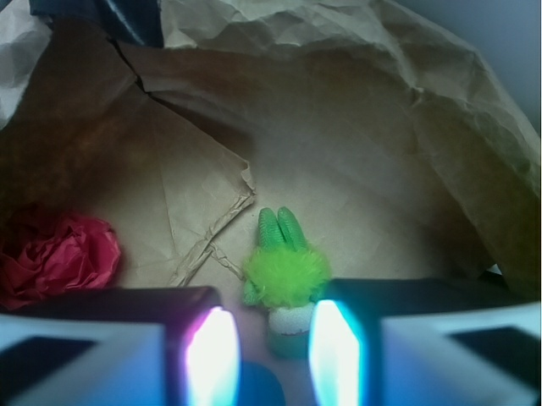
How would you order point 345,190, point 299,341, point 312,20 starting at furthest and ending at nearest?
point 345,190, point 299,341, point 312,20

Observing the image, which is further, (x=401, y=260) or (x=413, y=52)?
(x=401, y=260)

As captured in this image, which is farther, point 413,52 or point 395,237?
point 395,237

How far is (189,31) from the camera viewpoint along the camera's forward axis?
8.6 centimetres

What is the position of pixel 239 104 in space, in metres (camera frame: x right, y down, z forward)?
(-0.011, -0.061, 0.166)

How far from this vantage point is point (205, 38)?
3.41 inches

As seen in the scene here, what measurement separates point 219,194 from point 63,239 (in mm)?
83

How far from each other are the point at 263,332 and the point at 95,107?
156 millimetres

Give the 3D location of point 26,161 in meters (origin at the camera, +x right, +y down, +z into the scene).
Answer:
(-0.123, -0.025, 0.140)

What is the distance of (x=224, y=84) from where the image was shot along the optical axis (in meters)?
0.154

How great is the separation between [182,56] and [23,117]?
8.0 centimetres

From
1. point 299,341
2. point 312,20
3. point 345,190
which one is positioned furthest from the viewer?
point 345,190

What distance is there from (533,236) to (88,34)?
7.62 inches

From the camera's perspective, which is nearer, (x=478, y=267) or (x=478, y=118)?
(x=478, y=118)

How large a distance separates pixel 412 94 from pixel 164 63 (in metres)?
0.116

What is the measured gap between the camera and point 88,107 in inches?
5.67

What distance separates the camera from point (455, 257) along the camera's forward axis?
0.160 m

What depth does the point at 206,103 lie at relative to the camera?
0.172 metres

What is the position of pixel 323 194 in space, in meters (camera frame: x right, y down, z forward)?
(0.040, -0.007, 0.170)

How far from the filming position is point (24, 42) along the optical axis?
2.69 inches

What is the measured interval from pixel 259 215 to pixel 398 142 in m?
0.083

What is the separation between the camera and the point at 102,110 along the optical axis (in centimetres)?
15.4

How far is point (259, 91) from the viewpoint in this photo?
0.499 ft
